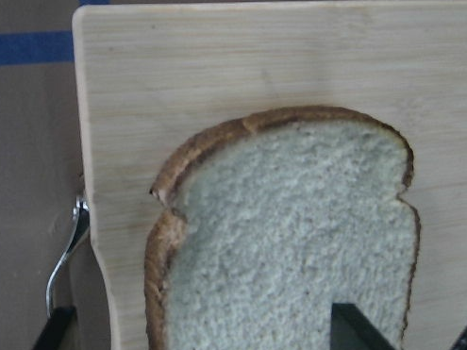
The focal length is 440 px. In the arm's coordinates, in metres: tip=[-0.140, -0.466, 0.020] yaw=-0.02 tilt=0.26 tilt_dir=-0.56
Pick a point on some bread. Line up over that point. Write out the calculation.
Bread: at (285, 222)
Going straight down, the gripper lands at: (202, 319)
Error right in the image ≈ 0.029 m
Error up in the image ≈ 0.037 m
Image right, in the arm's axes = (cos(yaw), sin(yaw)) = (cos(-0.02), sin(-0.02)) = (1.000, -0.020)
Image up, in the arm's axes = (-sin(yaw), cos(yaw)) = (0.020, 1.000)
Move = error right × image right + error up × image up = 0.029 × (1.000, -0.020) + 0.037 × (0.020, 1.000) = (0.030, 0.036) m
Goal = tip + move = (-0.140, -0.466) + (0.030, 0.036) = (-0.110, -0.430) m
Distance to move = √(0.030² + 0.036²) = 0.047 m
Lined up before the move (within 0.02 m)? 0.047 ≥ 0.02, so no
